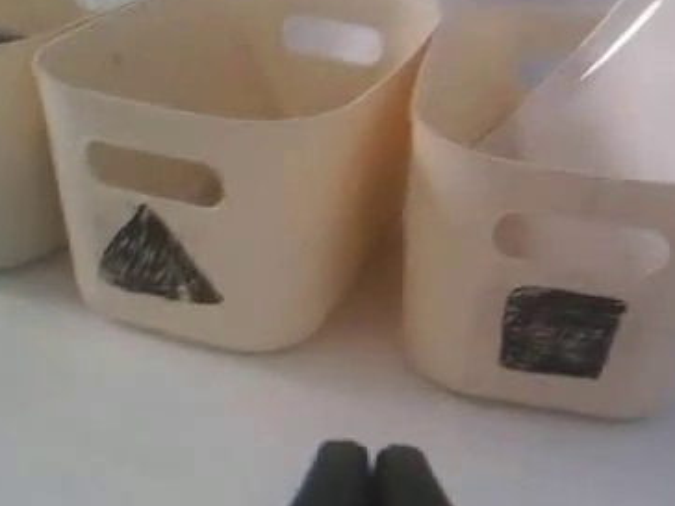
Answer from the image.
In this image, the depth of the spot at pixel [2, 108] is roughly 53.7 centimeters.
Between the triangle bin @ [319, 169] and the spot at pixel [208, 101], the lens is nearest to the triangle bin @ [319, 169].
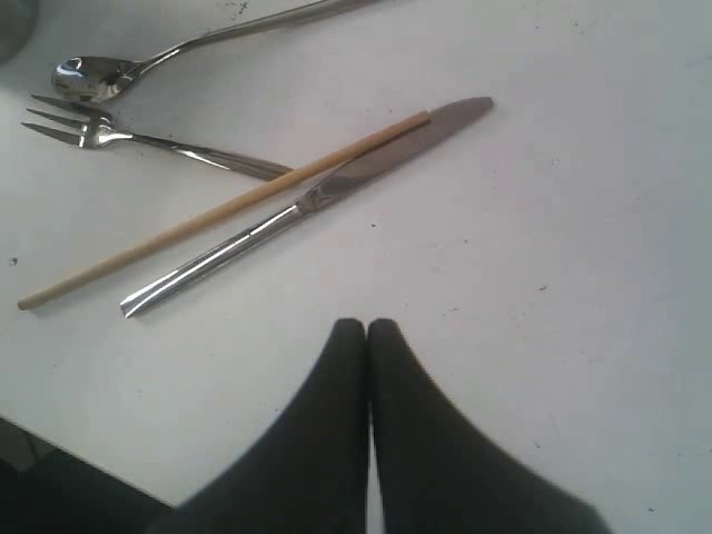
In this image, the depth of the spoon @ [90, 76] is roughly 31.1 centimeters.
